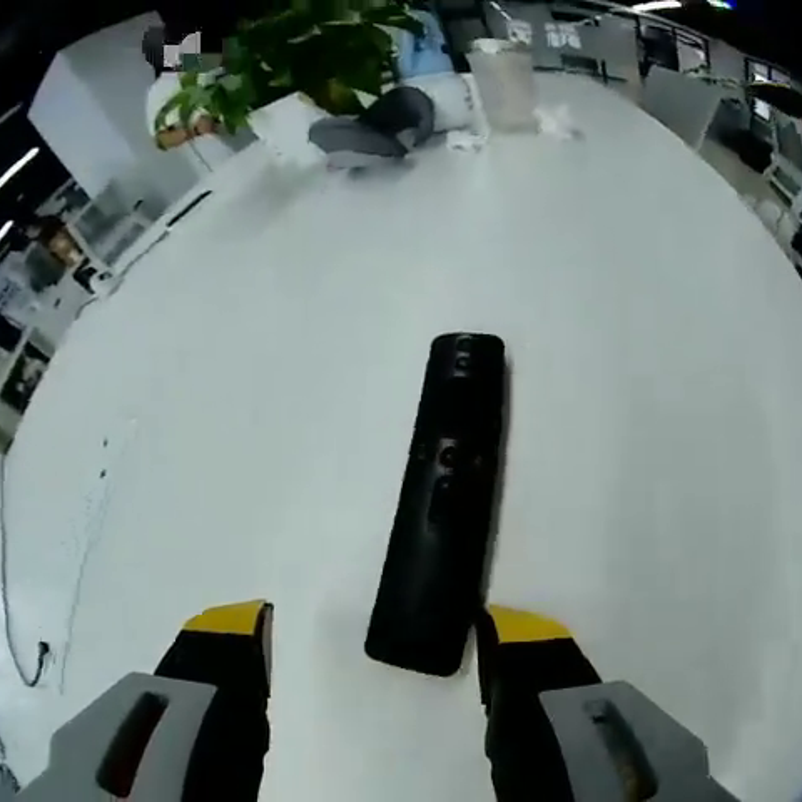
Q: Tell me the width of the long black remote control in the real world. I need it in cm. A rough figure will do. Format: JSON
A: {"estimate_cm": 4}
Q: From where this photo was taken, how far away is the long black remote control? I need it in cm. A rough figure will do. Format: JSON
A: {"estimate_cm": 12}
